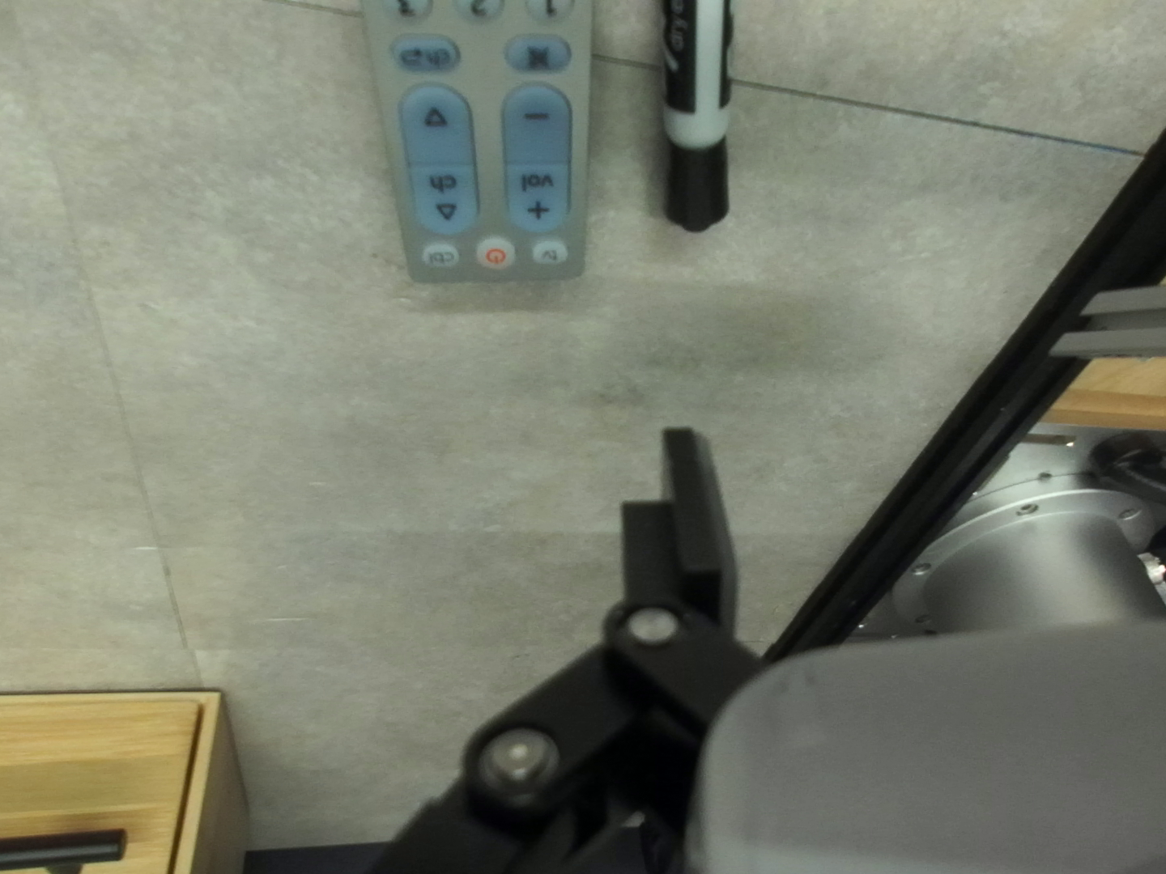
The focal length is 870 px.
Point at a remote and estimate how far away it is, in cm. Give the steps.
Pixel: (495, 180)
Edges: (386, 141), (587, 141)
Size in pixels = 587 - 386 = 201 px
Real size ≈ 4.6 cm
Distance from the camera = focal length · real size / size in pixels = 870 · 4.6 / 201 = 19.9 cm
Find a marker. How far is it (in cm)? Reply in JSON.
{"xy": [696, 123], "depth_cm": 21.1}
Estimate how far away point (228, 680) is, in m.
0.433
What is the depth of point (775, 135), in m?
0.234
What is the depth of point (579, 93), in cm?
19.3
